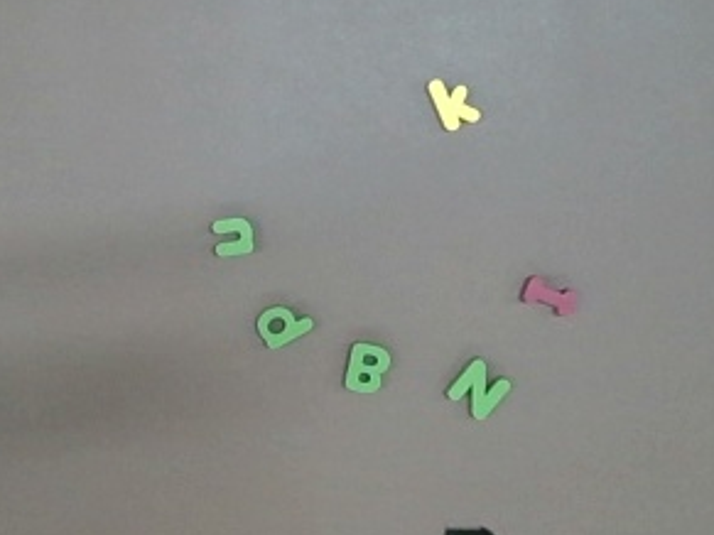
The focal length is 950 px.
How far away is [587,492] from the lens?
2.138ft

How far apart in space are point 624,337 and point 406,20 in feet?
0.805

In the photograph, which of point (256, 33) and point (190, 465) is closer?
point (256, 33)

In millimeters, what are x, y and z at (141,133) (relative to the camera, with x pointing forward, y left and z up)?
(584, 136, 84)

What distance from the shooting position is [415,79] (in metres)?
0.597

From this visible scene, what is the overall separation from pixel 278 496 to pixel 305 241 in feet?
0.553

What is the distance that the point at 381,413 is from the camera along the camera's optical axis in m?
0.628

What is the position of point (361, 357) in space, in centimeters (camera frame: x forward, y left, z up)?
(61.7, -0.2, -5.6)

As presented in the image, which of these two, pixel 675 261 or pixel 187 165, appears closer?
pixel 187 165

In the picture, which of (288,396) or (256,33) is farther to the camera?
(288,396)

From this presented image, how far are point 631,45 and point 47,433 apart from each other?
446 millimetres

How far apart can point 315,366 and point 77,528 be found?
19.0 centimetres

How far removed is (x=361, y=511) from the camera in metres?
0.637

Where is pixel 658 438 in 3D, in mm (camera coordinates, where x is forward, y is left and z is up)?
(651, -192, -109)

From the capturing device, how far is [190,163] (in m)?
0.590

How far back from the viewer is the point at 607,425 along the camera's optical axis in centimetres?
64.6

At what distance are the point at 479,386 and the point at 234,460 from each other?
6.49 inches

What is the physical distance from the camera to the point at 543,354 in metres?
0.634

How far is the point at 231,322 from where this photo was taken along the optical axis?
60.9 centimetres

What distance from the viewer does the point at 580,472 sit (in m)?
0.649

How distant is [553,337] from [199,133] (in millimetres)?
260
